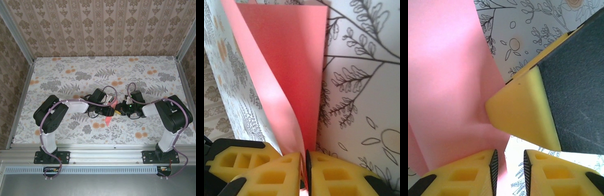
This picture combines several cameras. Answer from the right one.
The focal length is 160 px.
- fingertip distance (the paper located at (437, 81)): 5.9 centimetres
